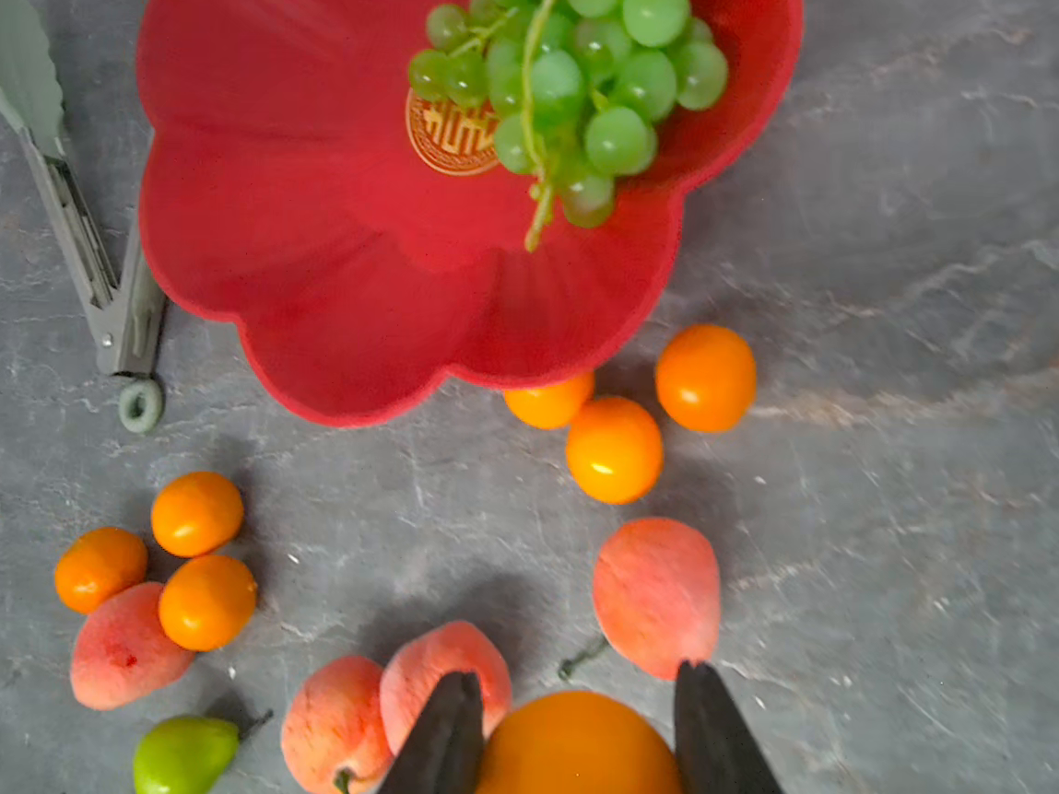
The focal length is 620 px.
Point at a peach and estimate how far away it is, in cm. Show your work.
Location: (129, 662)
Opposite edges: (102, 604), (142, 695)
Span in pixels = √((142 - 102)² + (695 - 604)²) = 99 px
Physical span ≈ 3.8 cm
Depth = focal length × physical span / span in pixels = 620 × 3.8 / 99 = 23.8 cm
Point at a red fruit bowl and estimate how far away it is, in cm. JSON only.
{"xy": [369, 271], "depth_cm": 25.3}
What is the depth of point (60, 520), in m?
0.304
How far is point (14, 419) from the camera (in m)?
0.323
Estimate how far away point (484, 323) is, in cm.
21.9
